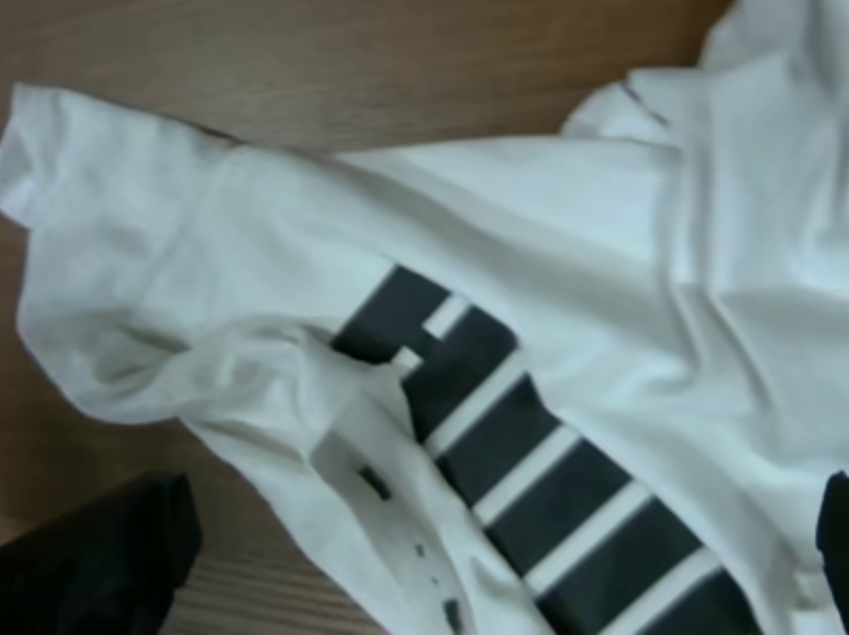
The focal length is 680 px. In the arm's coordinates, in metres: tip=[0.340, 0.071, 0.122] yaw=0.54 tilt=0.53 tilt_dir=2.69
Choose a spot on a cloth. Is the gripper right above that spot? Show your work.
Cloth: pixel (539, 353)
Going straight down, the gripper lands at: (633, 366)
Error right in the image: about -0.031 m
Error up in the image: about 0.002 m
Image right, in the arm's axes = (cos(yaw), sin(yaw)) = (cos(0.54), sin(0.54)) = (0.858, 0.514)
Image up, in the arm's axes = (-sin(yaw), cos(yaw)) = (-0.514, 0.858)
Move = error right * image right + error up * image up = -0.031 * (0.858, 0.514) + 0.002 * (-0.514, 0.858) = (-0.028, -0.014) m
New position = tip + move = (0.340, 0.071) + (-0.028, -0.014) = (0.312, 0.057) m
Length of the move = sqrt((-0.028)^2 + (-0.014)^2) = 0.031 m
Lined up (within 0.02 m)? 0.031 >= 0.02, so no
